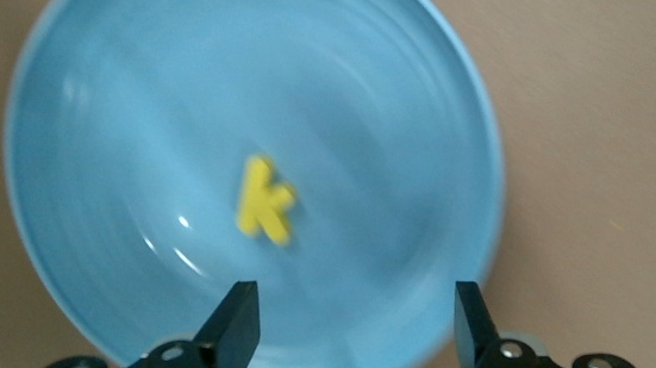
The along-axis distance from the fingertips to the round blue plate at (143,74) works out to 4.0 cm.
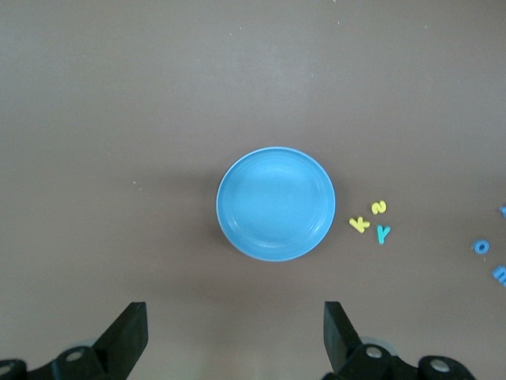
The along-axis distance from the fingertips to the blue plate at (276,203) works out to 37.0 cm.
